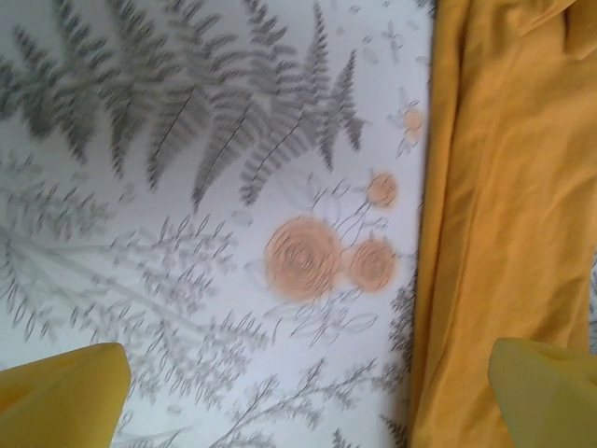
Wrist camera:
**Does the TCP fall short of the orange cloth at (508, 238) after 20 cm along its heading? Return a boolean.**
False

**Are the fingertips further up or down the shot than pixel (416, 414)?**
Up.

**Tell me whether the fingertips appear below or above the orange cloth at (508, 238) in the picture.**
Below.

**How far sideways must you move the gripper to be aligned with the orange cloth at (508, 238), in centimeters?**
12.5 cm right.

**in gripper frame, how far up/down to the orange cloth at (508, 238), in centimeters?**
3.2 cm down.

